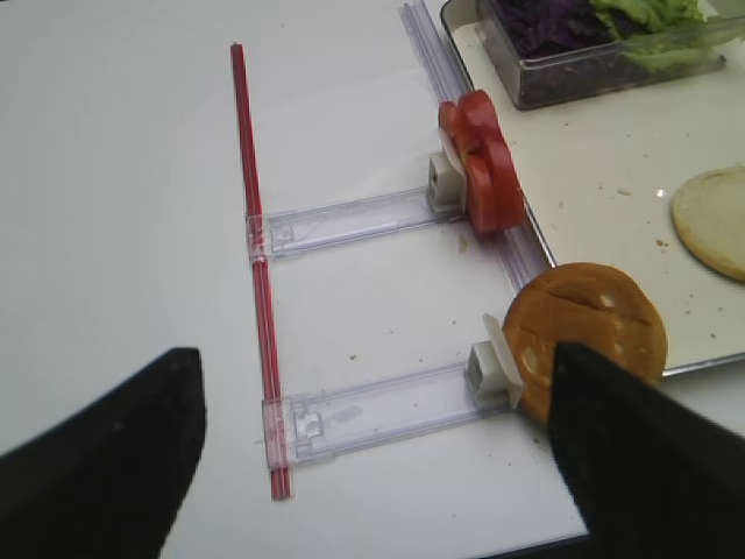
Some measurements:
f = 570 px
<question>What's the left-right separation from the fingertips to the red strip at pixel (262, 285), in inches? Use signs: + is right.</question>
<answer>-2.7</answer>
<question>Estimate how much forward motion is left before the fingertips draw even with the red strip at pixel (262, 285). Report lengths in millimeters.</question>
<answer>218</answer>
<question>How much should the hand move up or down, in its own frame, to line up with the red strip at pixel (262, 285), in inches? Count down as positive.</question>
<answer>3.0</answer>
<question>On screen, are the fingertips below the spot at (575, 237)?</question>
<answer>yes</answer>
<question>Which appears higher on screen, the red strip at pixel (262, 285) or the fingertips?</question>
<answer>the red strip at pixel (262, 285)</answer>
